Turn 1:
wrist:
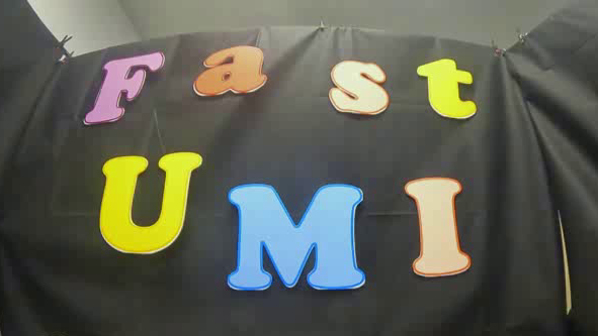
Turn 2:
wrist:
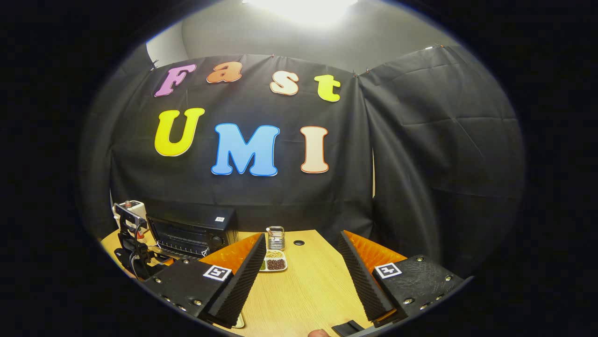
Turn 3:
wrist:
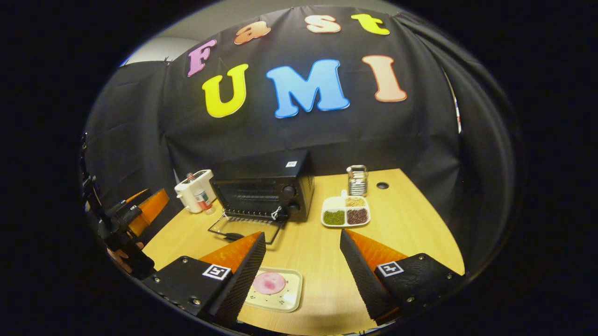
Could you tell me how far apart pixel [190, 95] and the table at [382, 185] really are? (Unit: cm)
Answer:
114.6
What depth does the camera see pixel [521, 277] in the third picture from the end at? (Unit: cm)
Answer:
62.8
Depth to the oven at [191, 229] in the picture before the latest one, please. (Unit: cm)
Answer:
34.9
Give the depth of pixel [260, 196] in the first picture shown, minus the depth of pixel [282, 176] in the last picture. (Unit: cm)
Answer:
35.1
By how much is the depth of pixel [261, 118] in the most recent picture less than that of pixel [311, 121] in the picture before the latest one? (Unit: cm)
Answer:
13.9
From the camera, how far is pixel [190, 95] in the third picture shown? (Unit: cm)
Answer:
58.8
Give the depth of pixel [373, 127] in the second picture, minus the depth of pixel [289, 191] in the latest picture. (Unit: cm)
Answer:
39.1
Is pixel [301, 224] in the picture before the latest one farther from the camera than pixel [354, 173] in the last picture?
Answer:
yep
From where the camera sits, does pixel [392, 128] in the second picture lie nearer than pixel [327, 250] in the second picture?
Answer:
nope
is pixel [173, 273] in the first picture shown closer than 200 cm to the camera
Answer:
yep
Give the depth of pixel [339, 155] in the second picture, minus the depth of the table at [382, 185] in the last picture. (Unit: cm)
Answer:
24.2
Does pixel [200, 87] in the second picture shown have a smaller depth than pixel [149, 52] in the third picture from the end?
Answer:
yep
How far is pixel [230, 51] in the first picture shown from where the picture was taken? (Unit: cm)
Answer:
93.1
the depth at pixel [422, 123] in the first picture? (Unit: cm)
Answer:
81.8
